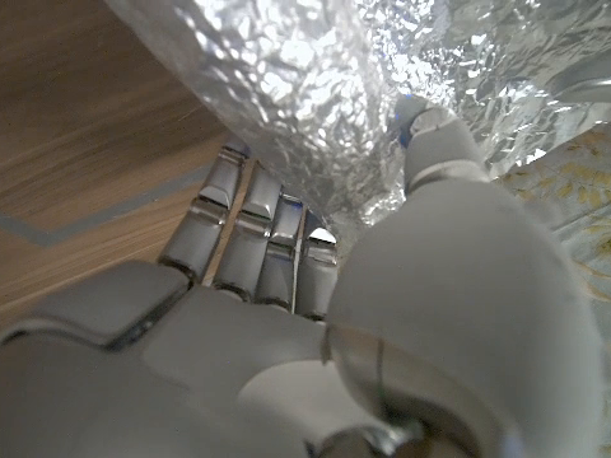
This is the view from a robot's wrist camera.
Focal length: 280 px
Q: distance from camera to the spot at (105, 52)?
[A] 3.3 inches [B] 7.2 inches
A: [B] 7.2 inches
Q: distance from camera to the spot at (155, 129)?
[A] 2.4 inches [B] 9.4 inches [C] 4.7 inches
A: [B] 9.4 inches
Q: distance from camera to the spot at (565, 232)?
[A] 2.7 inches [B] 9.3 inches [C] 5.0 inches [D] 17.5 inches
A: [D] 17.5 inches
